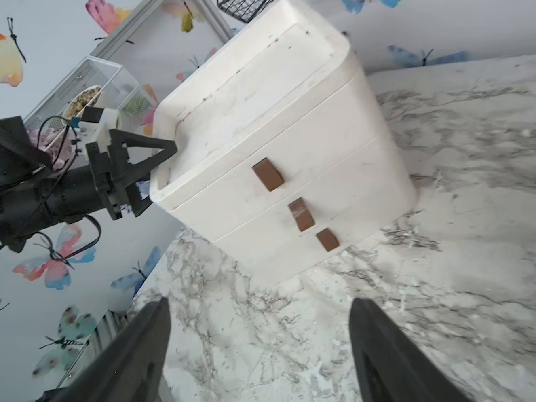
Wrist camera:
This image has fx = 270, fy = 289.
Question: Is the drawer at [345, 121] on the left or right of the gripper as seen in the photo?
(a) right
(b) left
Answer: (a)

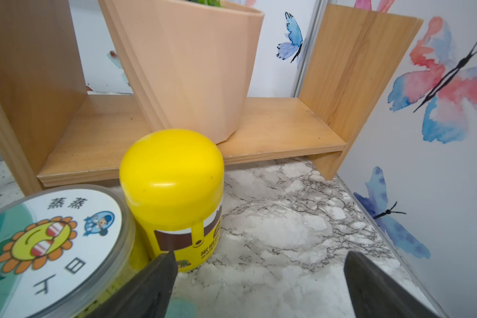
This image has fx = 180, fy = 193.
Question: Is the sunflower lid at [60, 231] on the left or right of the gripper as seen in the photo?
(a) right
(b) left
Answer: (b)

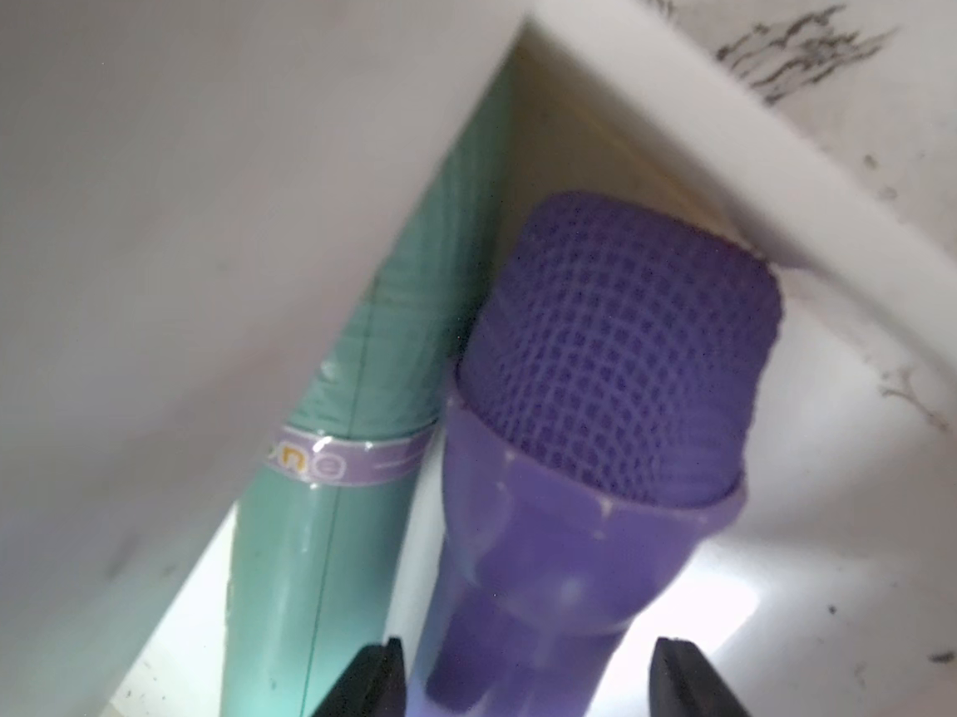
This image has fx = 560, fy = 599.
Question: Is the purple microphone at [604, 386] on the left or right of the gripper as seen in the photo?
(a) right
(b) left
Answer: (a)

